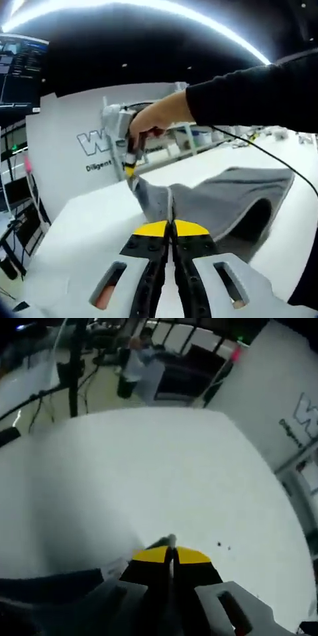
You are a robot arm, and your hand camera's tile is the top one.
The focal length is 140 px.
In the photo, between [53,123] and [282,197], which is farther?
[53,123]

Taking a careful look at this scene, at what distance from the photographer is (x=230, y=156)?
888mm

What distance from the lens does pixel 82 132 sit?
8.147ft

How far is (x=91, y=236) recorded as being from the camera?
325 millimetres

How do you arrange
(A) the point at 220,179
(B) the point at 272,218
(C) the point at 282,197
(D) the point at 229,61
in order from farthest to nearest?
(D) the point at 229,61 > (A) the point at 220,179 > (C) the point at 282,197 > (B) the point at 272,218

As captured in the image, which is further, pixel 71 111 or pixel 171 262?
pixel 71 111

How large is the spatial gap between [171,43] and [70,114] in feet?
8.091

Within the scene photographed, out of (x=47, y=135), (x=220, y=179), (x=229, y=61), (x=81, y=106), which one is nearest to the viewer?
(x=220, y=179)

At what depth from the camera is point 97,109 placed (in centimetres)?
264.4

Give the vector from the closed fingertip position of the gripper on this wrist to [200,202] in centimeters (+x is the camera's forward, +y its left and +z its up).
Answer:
(24.7, -11.2, -7.3)

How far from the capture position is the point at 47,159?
2053 millimetres

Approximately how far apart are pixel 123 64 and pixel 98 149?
5.858 ft

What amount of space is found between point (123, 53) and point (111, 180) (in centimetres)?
246.5

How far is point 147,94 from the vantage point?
3185 mm

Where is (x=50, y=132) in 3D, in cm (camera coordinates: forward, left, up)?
(211.0, 214.4, 51.4)

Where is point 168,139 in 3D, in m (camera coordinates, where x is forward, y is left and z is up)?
(3.340, -0.227, 0.466)

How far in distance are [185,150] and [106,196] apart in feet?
8.763

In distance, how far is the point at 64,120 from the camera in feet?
7.500

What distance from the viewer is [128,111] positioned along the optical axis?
316mm

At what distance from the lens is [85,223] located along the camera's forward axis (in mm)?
433

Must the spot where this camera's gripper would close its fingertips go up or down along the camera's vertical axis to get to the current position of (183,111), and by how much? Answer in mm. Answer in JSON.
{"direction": "up", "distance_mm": 143}

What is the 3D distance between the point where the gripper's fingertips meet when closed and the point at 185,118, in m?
0.200

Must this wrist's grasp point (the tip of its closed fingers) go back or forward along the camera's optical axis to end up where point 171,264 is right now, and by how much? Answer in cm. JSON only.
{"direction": "forward", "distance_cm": 5.7}

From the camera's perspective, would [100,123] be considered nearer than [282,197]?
No

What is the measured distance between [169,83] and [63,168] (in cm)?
334.2

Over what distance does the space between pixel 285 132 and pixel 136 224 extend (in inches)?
50.31

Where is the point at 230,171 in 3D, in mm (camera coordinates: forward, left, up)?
(559, -310, -54)
